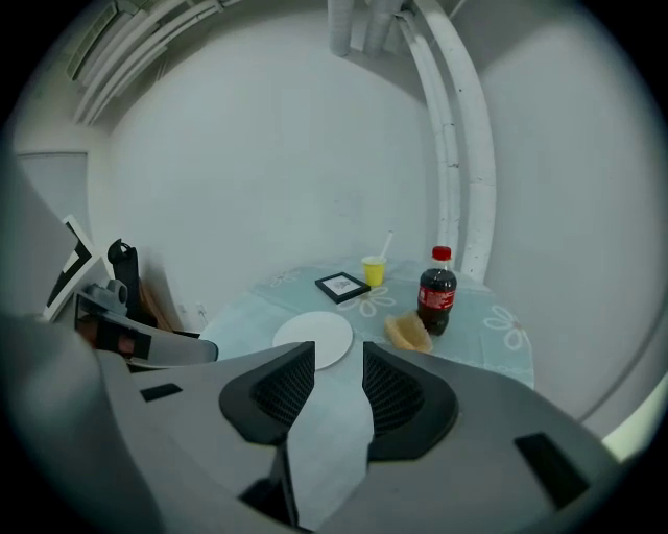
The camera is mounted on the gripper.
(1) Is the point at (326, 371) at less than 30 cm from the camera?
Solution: yes
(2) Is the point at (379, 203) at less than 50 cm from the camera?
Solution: no
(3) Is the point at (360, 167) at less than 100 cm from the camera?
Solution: yes
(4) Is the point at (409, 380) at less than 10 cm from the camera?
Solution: yes
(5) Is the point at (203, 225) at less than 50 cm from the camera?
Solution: no
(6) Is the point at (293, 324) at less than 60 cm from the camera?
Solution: yes
